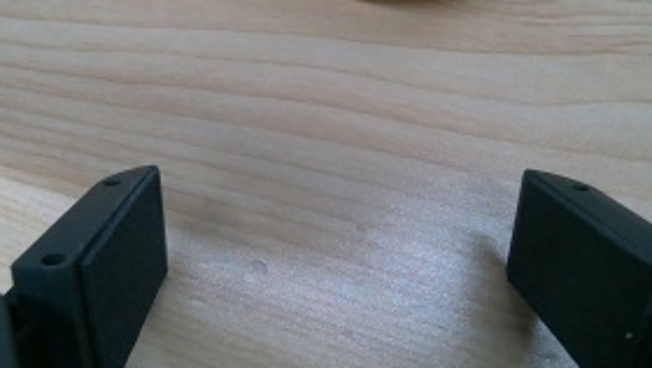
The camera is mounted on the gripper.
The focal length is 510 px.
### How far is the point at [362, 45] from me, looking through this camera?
I'd estimate 13.2 cm.

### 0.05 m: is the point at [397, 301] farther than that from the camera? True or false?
True

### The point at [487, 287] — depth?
Somewhere near 10.3 cm.

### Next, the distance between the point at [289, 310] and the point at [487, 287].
I get 4.0 cm.

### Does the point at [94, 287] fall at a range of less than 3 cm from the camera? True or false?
False

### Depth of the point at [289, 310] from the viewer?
It's 9.9 cm away.

